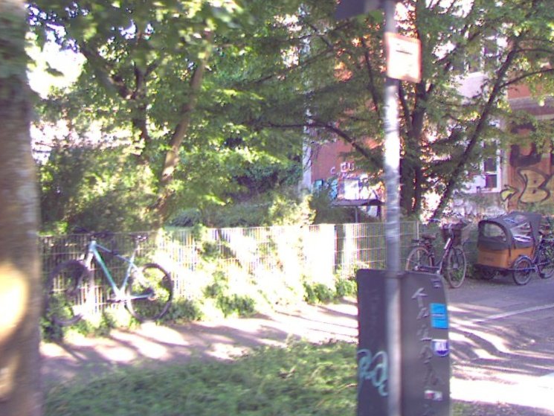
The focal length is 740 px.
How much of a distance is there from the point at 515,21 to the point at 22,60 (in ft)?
39.5

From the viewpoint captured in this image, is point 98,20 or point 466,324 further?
point 466,324

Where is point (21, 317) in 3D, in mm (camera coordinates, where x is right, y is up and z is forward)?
(-2782, -1150, 7734)

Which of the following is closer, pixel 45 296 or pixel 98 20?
pixel 98 20

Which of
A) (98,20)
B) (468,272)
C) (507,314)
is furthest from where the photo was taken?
(468,272)

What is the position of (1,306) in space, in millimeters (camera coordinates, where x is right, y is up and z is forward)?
(-3471, -1196, 8896)

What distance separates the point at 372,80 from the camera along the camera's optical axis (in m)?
15.5

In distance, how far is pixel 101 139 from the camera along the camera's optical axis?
32.8 feet

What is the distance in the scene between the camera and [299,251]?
11721mm

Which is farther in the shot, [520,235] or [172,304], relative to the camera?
[520,235]

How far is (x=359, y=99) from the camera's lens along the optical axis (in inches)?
707

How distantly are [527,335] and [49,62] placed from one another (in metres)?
7.97

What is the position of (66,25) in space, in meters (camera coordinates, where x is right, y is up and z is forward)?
(-1.23, 1.03, 4.17)

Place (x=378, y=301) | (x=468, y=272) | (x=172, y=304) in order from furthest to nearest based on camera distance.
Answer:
(x=468, y=272) → (x=378, y=301) → (x=172, y=304)

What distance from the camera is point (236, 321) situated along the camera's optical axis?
9.38 metres

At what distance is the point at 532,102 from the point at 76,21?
66.5 ft

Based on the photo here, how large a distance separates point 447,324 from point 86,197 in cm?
483

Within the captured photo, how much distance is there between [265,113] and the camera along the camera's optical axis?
14565mm

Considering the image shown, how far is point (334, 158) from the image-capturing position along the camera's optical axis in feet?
90.2

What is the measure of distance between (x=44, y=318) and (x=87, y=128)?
10.4ft

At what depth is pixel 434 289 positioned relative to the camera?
507 inches

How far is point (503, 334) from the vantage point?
30.8 feet

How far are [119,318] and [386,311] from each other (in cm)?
383
